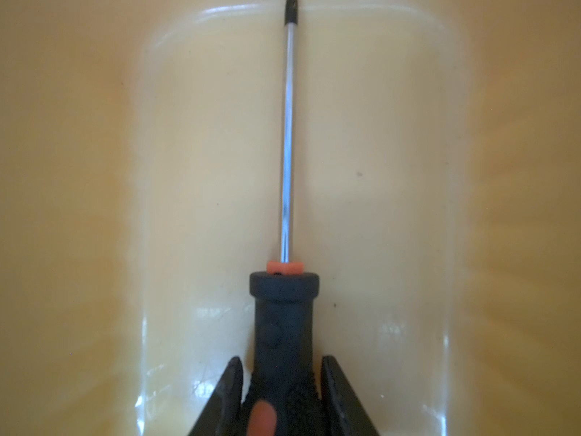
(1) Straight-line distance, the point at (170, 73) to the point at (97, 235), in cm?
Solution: 7.1 centimetres.
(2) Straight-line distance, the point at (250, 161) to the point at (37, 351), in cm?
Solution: 9.3 centimetres.
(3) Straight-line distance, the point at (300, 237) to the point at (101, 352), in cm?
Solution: 9.0 centimetres.
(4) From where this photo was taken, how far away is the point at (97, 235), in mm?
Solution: 93 millimetres.
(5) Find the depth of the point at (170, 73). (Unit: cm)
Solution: 10.8 centimetres.
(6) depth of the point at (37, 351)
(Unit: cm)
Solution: 7.3 centimetres.
